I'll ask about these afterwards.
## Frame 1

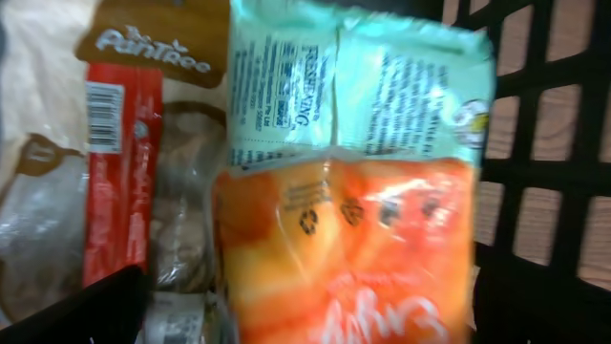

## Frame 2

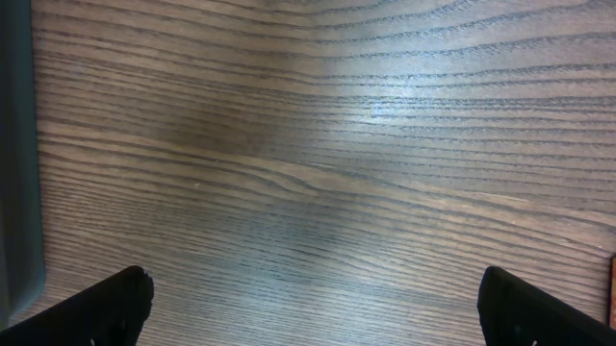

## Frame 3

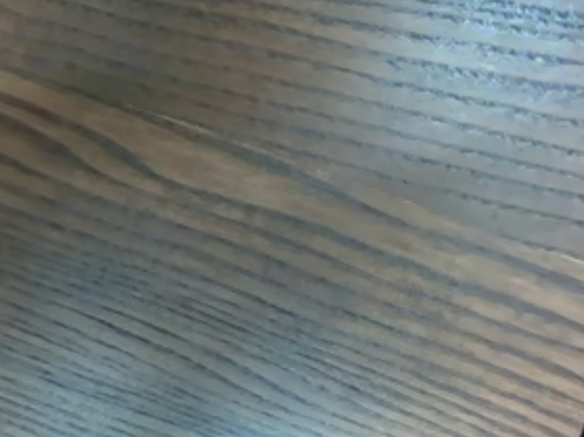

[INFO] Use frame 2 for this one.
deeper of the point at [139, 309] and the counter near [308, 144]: The counter near [308, 144]
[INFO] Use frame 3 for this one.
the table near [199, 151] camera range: 7 inches
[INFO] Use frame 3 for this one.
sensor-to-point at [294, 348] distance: 7 inches
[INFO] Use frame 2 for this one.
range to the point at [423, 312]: 8 inches
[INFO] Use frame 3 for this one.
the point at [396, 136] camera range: 7 inches
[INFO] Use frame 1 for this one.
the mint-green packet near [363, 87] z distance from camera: 3 inches
